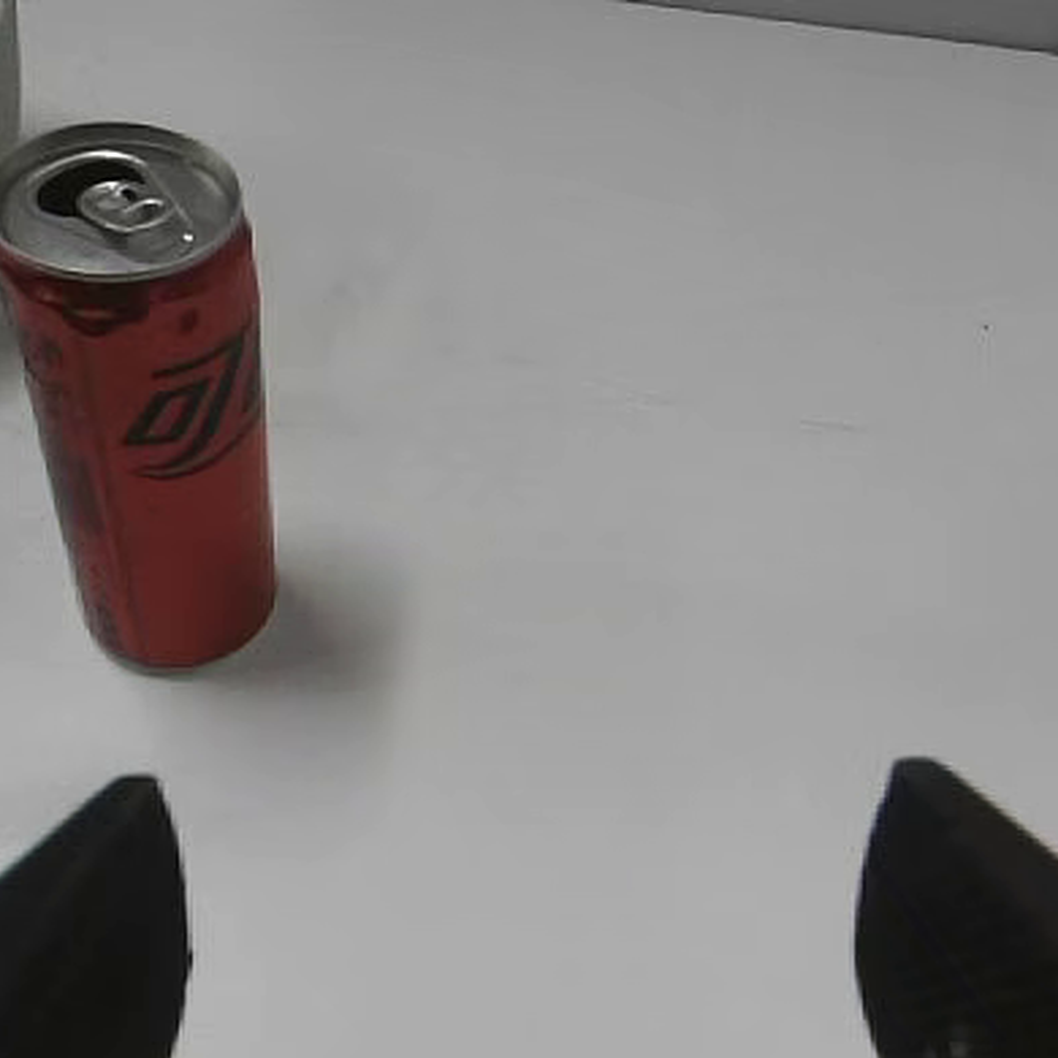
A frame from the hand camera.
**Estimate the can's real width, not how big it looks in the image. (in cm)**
5.3 centimeters

